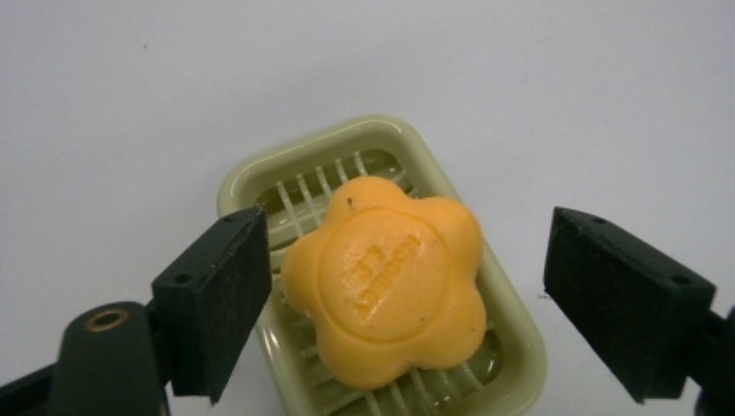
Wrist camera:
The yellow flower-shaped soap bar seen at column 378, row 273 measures 5.7 cm across.
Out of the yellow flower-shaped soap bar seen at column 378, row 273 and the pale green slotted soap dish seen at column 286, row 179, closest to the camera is the yellow flower-shaped soap bar.
